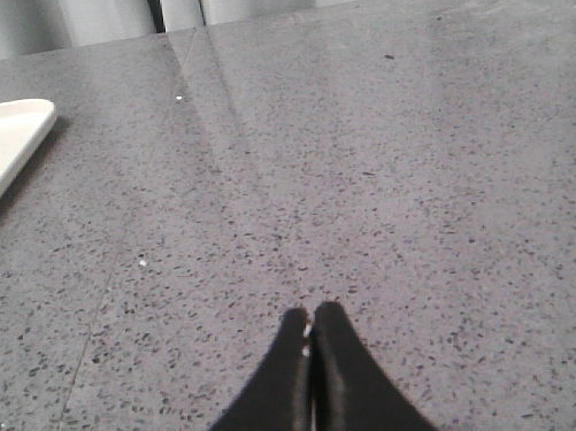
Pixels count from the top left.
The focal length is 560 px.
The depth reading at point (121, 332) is 221 millimetres.
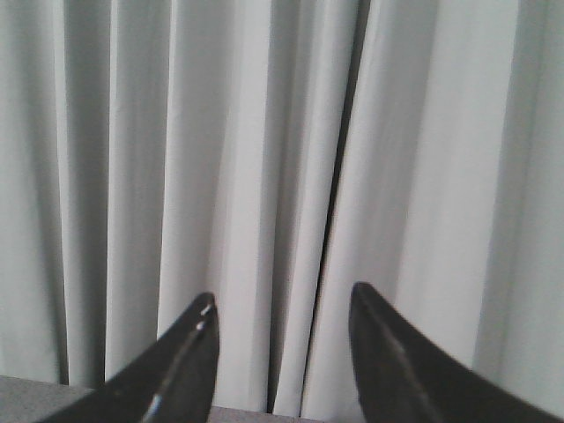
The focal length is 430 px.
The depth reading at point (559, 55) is 579 millimetres.
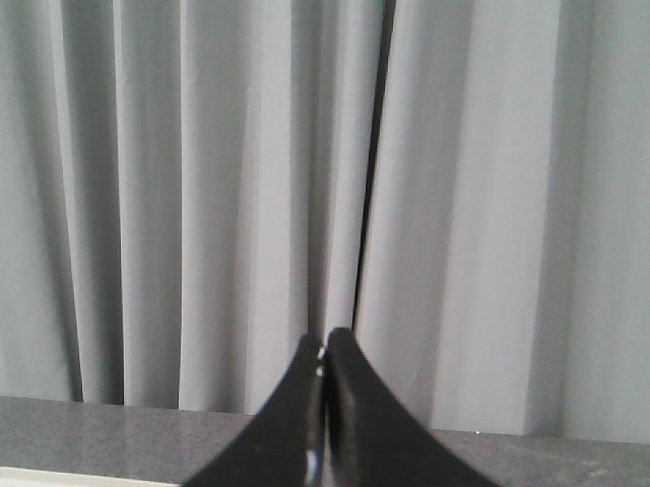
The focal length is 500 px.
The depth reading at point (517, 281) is 649 millimetres.
